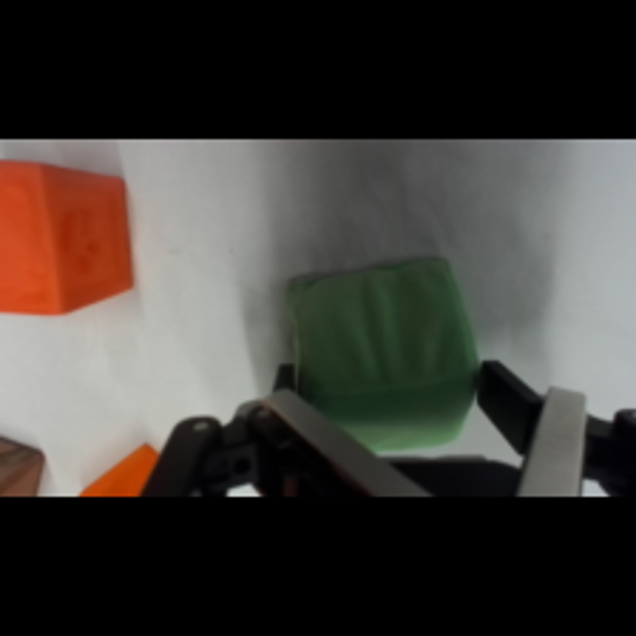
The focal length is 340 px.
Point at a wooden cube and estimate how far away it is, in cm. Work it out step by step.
Location: (63, 242)
Opposite edges: (66, 171), (66, 310)
Span in the image = 310 − 171 = 139 px
Actual span ≈ 5.2 cm
Distance = focal length × actual span / span in the image = 340 × 5.2 / 139 = 12.7 cm
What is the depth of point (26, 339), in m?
0.186
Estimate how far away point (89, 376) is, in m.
0.191
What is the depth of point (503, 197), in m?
0.162
